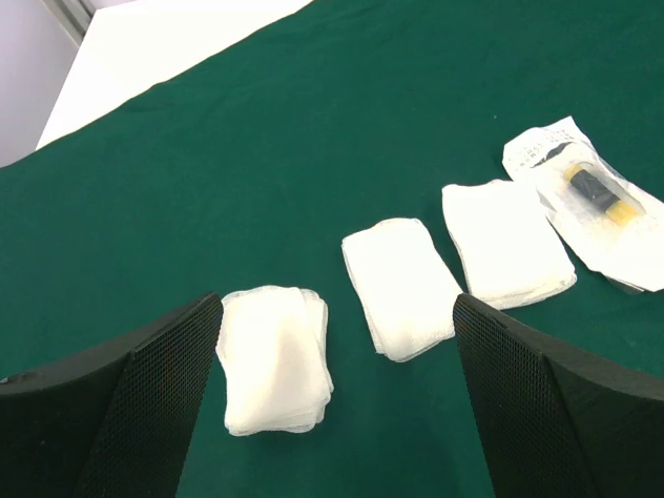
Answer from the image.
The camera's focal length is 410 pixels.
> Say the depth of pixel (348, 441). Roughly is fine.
19 cm
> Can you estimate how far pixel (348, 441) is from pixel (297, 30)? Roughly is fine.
33 cm
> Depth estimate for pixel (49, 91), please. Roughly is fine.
42 cm
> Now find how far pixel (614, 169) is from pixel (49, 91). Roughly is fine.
50 cm
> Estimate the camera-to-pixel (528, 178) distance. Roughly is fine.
24 cm
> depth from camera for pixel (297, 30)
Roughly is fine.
36 cm
